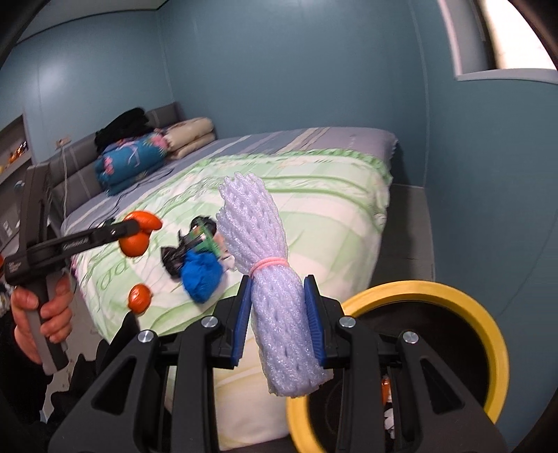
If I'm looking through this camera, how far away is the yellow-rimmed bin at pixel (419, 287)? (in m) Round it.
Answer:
Its depth is about 0.23 m.
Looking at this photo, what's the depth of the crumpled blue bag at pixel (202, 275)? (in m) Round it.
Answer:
I'd estimate 0.31 m.
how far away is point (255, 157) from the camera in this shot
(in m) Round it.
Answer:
About 1.00 m from the camera.
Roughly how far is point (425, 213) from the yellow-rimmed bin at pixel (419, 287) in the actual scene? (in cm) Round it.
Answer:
~127 cm
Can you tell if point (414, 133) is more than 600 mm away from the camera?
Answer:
yes
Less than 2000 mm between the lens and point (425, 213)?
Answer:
yes
